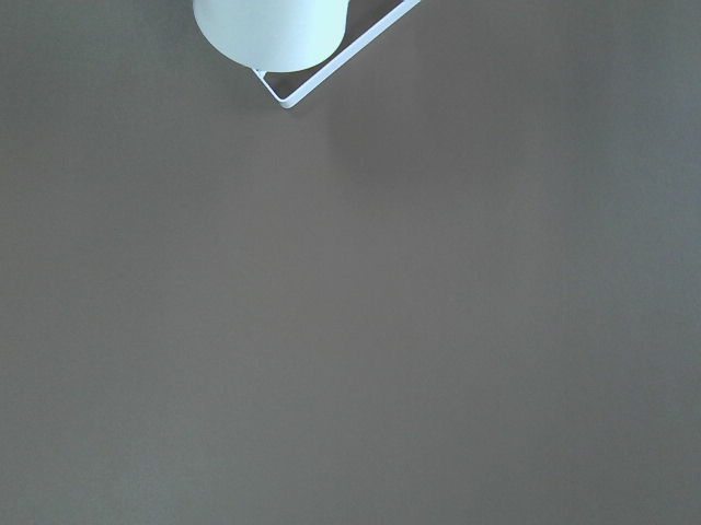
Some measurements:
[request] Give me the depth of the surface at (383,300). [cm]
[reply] 31.6 cm
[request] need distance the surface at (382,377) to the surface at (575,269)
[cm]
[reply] 13.5 cm
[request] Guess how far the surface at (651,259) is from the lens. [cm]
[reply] 30.7 cm
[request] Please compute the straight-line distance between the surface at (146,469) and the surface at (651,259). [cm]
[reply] 34.0 cm
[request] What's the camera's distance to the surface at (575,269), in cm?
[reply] 31.0 cm
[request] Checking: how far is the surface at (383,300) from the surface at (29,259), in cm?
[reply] 23.0 cm
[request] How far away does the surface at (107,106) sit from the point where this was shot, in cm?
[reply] 32.5 cm
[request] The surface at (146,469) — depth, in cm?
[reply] 32.5 cm
